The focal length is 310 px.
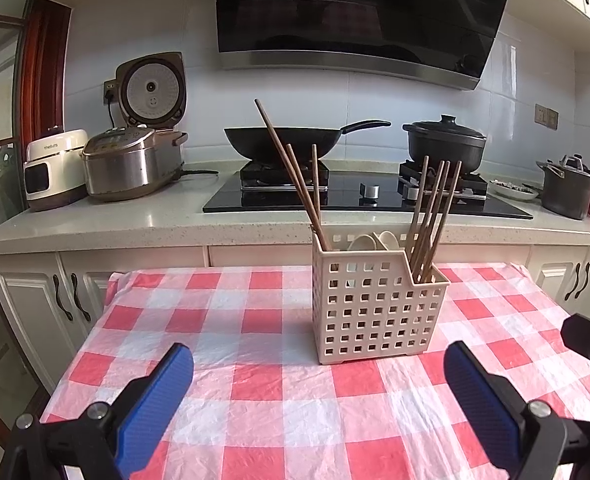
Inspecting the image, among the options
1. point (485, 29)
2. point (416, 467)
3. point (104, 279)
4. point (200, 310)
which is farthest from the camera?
point (485, 29)

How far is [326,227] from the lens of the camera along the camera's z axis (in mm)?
353

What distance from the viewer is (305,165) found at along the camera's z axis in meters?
0.746

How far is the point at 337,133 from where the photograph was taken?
72.1cm

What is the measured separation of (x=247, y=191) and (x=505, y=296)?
1.954ft

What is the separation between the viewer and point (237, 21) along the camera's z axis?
734mm

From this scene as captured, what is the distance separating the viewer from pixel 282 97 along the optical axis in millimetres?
982

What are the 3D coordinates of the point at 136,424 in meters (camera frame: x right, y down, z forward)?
(-0.044, 0.048, 0.063)

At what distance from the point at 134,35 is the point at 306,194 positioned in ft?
3.608

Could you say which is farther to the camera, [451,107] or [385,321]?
[451,107]

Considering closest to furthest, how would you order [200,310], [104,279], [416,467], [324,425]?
[416,467] → [324,425] → [200,310] → [104,279]

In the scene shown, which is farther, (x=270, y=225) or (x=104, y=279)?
(x=104, y=279)

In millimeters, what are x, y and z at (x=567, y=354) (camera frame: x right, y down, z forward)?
(401, 163, 292)

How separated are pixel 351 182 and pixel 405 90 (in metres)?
0.478

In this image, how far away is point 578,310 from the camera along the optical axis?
0.687 metres

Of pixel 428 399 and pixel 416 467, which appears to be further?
pixel 428 399

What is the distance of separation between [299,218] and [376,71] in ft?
2.209

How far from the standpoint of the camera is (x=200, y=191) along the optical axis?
768mm

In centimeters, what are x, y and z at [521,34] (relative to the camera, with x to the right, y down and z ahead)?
(97.2, -95.1, 84.7)

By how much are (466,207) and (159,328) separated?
697 millimetres

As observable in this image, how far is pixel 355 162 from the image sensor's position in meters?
1.064

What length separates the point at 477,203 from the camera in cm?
69.2

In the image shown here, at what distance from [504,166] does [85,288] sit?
154.6cm
